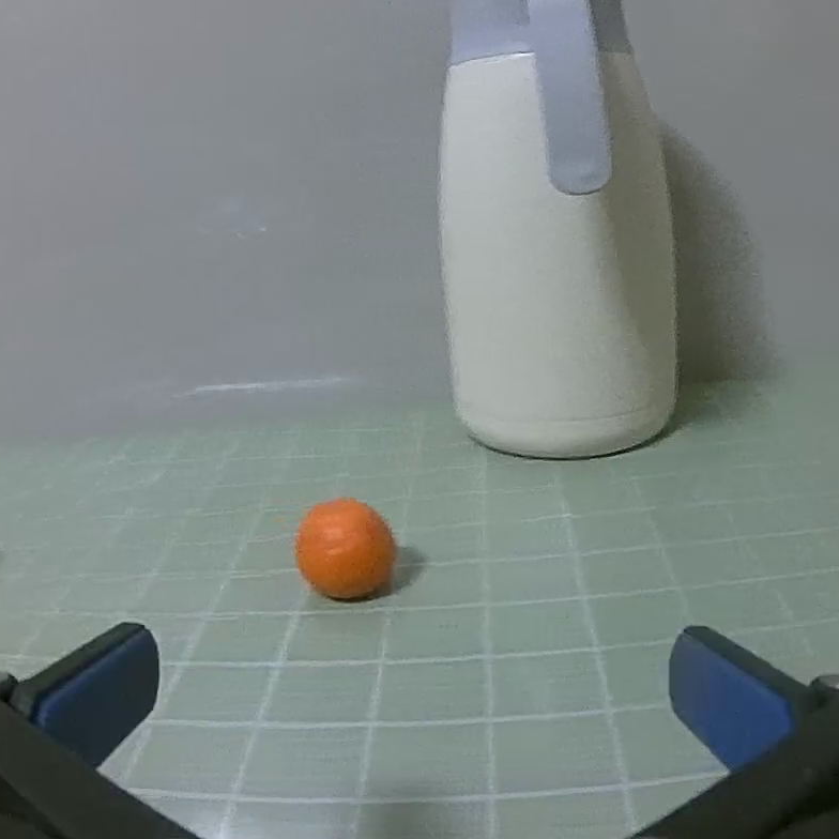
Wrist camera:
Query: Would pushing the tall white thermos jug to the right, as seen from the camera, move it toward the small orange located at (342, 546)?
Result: No
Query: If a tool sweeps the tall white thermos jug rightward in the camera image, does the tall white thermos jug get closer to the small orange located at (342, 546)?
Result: No
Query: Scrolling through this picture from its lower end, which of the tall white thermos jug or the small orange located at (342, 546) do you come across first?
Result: The small orange
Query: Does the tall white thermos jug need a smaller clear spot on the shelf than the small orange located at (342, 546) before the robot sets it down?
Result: No
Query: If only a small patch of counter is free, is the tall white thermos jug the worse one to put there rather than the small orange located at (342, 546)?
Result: Yes
